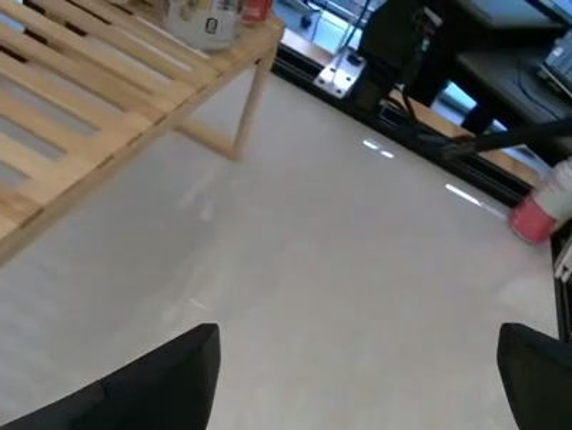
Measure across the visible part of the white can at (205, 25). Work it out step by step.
Real size: about 5.4 cm
Opposite edges: (164, 25), (237, 25)
Size in pixels = 237 - 164 = 73 px
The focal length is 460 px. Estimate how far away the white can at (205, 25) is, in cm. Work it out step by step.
Depth = focal length * real size / size in pixels = 460 * 5.4 / 73 = 34.0 cm
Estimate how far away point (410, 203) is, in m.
0.638
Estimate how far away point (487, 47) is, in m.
1.004
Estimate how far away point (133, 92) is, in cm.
28.8
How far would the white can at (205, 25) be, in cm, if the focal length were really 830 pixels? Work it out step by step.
Depth = focal length * real size / size in pixels = 830 * 5.4 / 73 = 61.4 cm
